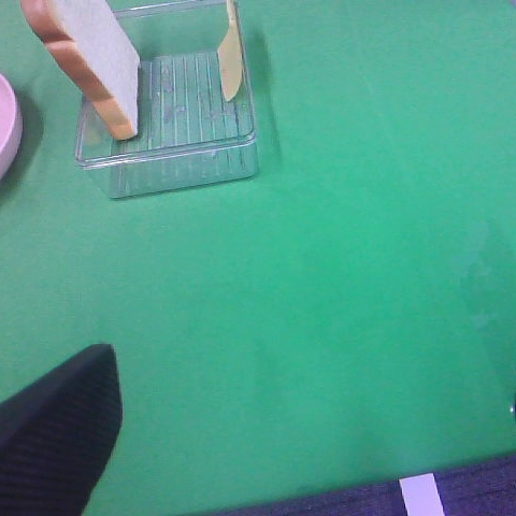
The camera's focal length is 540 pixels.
sideways + vertical offset from gripper axis to the bread slice near 80,31
(Unit: centimeters) Use signs: + is right and up. -> -16.3, 7.3
How far ahead of the fingertips is the bread slice near 80,31, measured along the gripper's pointing direction in centimeters? -> 32.1
